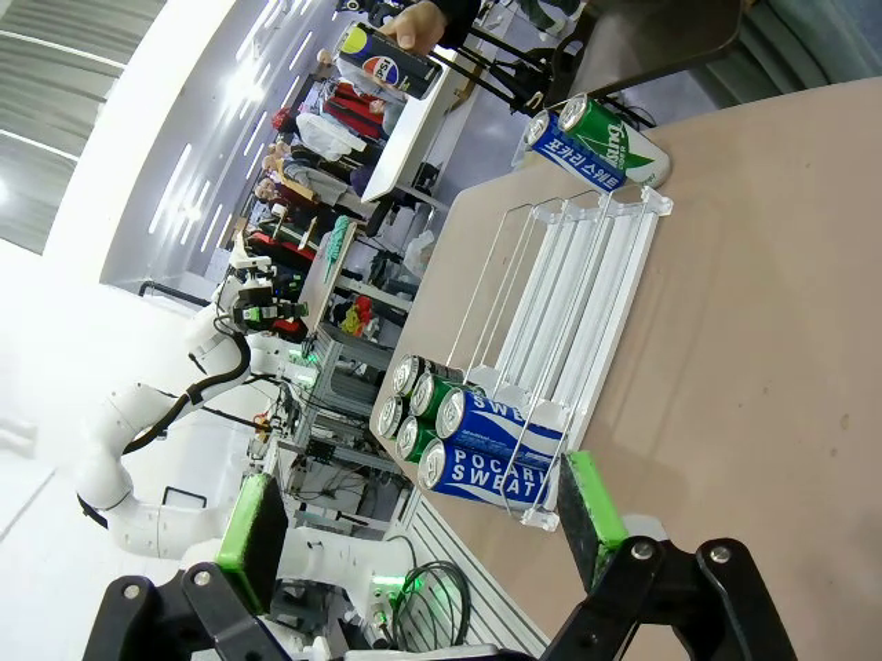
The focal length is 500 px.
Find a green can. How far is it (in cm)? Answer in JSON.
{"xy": [415, 434], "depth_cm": 53.8}
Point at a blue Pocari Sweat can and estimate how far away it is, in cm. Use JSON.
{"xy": [546, 138], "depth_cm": 54.8}
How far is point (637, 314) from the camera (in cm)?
49.7
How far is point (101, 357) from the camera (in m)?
3.290
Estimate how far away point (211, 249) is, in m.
4.971
